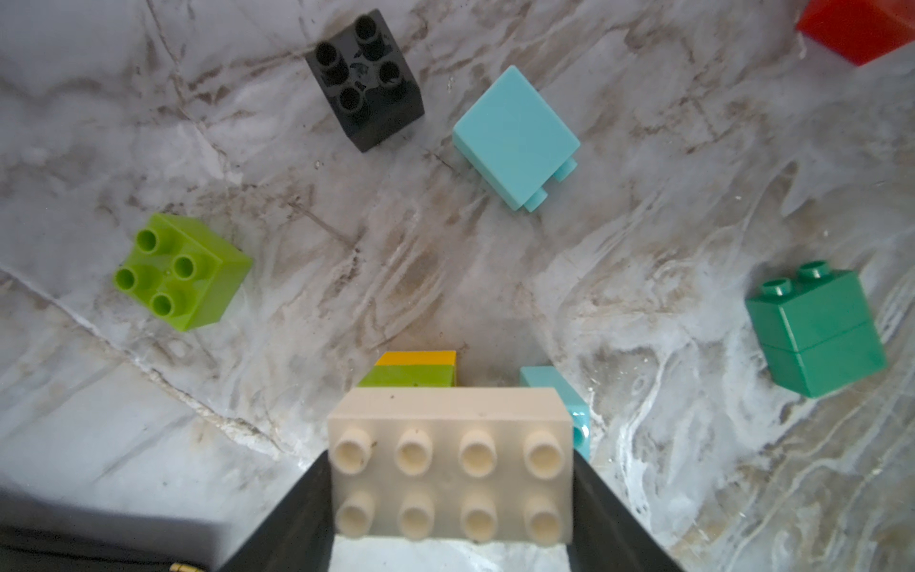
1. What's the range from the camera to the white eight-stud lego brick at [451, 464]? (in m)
0.081
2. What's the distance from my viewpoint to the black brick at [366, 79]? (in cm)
11.6
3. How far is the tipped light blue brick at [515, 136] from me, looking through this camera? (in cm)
12.1
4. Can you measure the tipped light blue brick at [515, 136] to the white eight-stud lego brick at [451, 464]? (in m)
0.105
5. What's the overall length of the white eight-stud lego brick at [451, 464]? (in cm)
6.1
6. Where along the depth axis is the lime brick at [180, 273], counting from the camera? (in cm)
11.8
